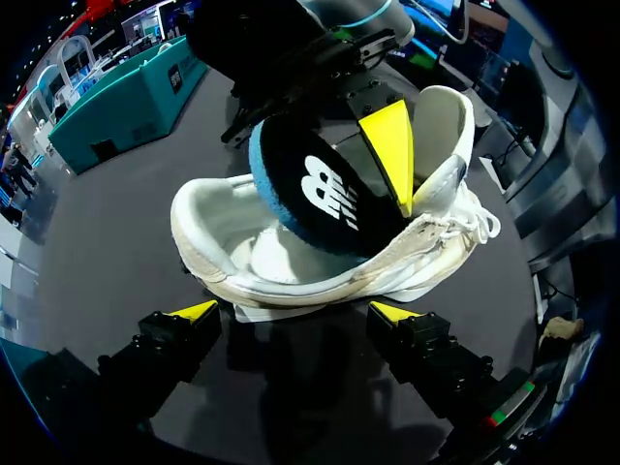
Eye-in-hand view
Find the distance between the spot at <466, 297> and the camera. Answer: 17.4 centimetres
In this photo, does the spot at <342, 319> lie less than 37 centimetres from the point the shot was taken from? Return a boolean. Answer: true
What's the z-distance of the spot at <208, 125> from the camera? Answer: 27.7 centimetres
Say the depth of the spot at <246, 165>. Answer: 23.9 centimetres
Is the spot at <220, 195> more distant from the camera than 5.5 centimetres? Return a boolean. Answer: true
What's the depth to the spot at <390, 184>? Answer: 6.7 centimetres
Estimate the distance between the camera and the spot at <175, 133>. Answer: 27.0 centimetres
